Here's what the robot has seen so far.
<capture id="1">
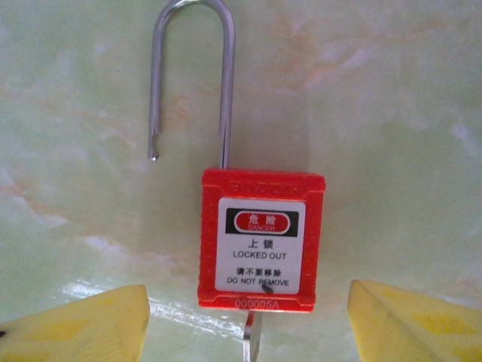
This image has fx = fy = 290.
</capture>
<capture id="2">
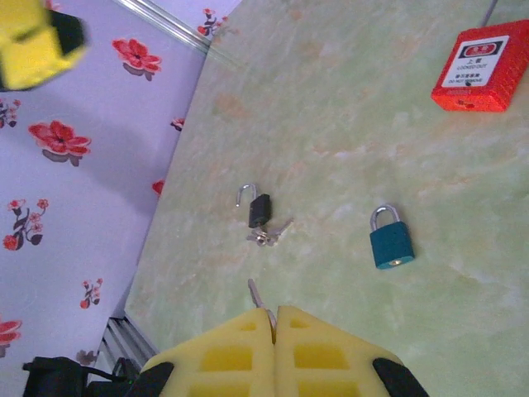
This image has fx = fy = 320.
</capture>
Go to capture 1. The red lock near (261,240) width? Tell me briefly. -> It's about 3.8 cm across.
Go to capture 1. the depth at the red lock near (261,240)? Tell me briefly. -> Approximately 9.3 cm.
